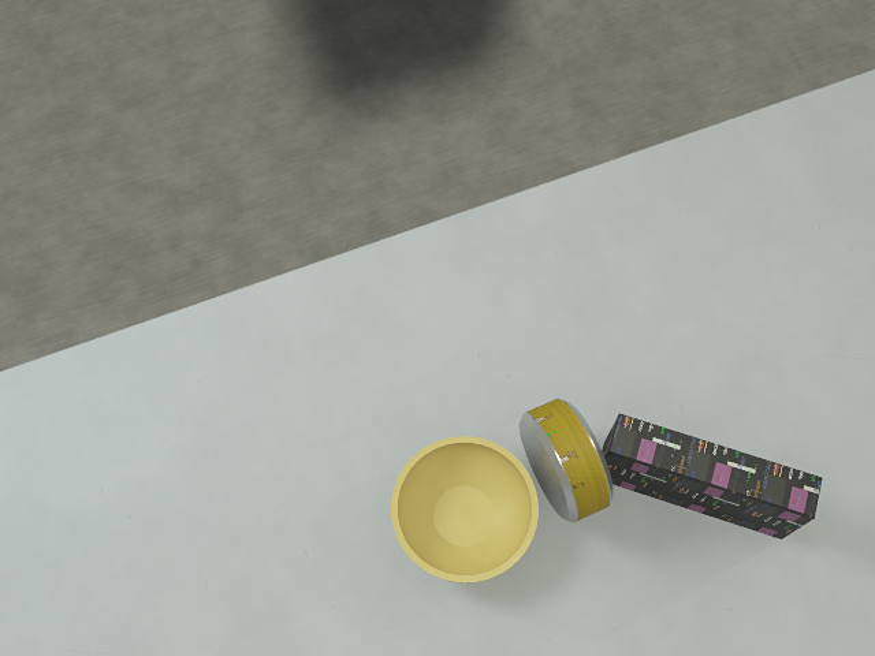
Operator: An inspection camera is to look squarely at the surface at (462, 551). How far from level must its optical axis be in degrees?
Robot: 63
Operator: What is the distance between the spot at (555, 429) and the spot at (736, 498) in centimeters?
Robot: 13
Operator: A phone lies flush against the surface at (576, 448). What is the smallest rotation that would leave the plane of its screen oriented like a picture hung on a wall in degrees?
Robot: 84
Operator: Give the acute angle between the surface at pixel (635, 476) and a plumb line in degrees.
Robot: 0
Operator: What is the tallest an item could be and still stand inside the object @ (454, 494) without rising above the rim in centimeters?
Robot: 3
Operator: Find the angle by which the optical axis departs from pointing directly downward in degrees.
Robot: 23
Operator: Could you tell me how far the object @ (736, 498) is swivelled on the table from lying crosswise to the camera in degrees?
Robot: 19
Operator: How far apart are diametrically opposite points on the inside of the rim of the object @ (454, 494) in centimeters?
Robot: 10
